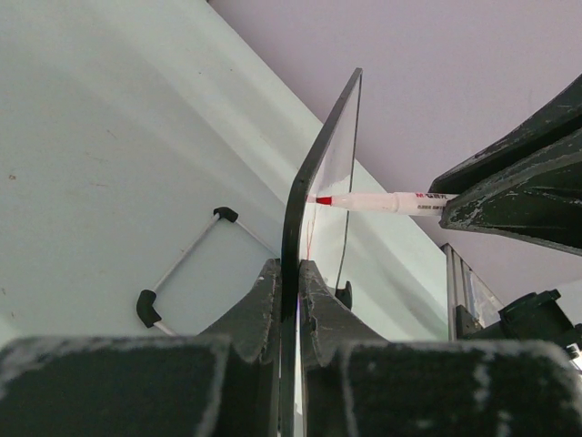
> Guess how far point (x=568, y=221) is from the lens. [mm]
174
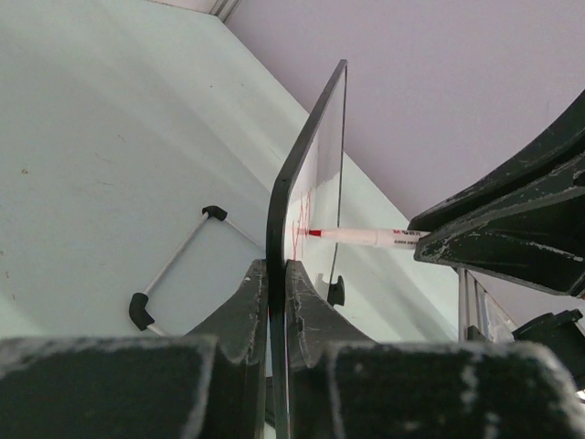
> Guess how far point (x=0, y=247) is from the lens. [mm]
235
